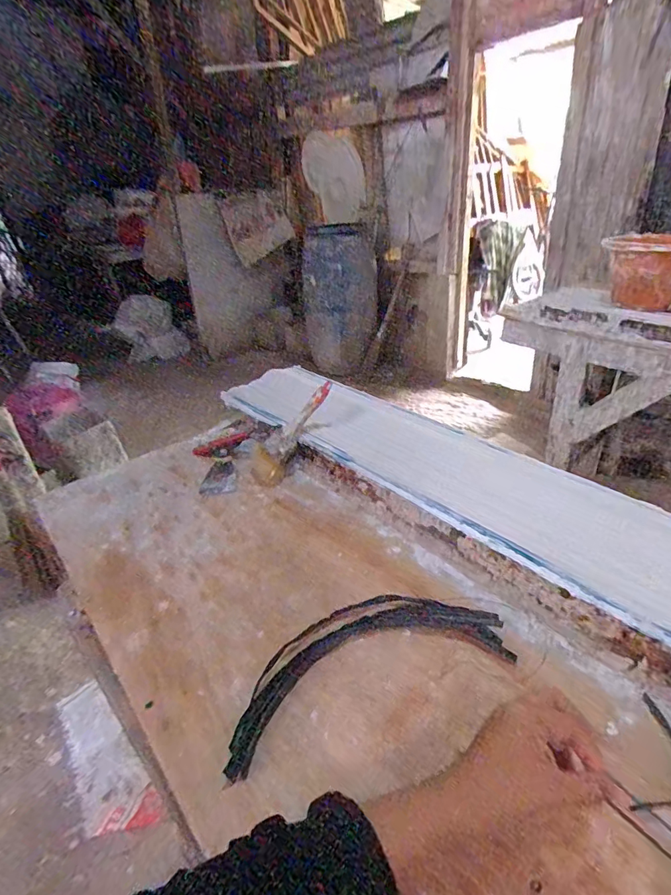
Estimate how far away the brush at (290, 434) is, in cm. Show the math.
Opposite edges: (328, 381), (259, 484)
True span across the view ≈ 21.0 cm
Span in the image = √((328 − 259)² + (484 − 381)²) = 124 px
Focal length ≈ 460 px
Distance = focal length × true span ÷ span in the image = 460 × 21.0 ÷ 124 = 77.9 cm
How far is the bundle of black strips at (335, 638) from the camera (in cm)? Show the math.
Opposite edges: (229, 742), (503, 623)
True span across the view ≈ 31.1 cm
Span in the image = √((503 − 229)² + (742 − 623)²) = 299 px
Distance = focal length × true span ÷ span in the image = 460 × 31.1 ÷ 299 = 47.8 cm
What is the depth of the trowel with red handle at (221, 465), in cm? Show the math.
Opposite edges: (221, 437), (221, 494)
True span across the view ≈ 10.0 cm
Span in the image = 494 − 437 = 57 px
Distance = focal length × true span ÷ span in the image = 460 × 10.0 ÷ 57 = 80.7 cm
